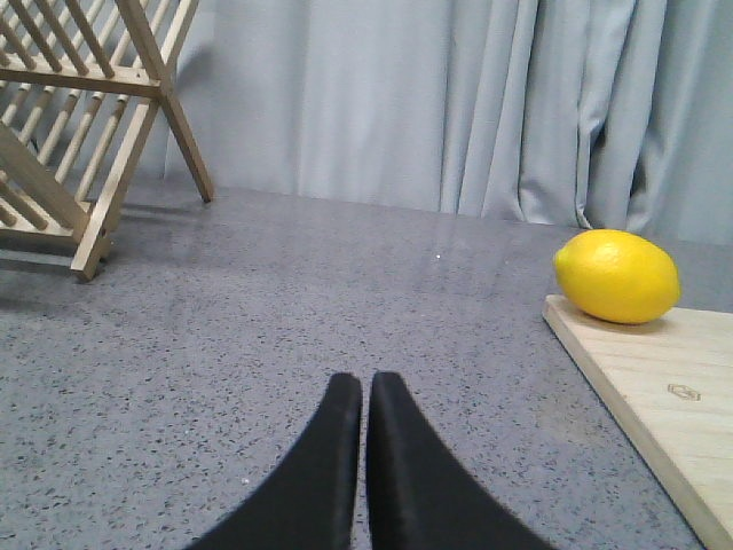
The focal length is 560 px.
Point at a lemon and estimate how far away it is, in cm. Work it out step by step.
Location: (614, 274)
Edge pixels: (603, 319), (631, 234)
Apparent span = √((631 − 603)² + (319 − 234)²) = 89 px
True span ≈ 6.2 cm
Depth = focal length × true span / apparent span = 560 × 6.2 / 89 = 39.0 cm
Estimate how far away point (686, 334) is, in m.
0.406
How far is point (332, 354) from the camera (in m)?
0.356
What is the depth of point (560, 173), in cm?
73.5
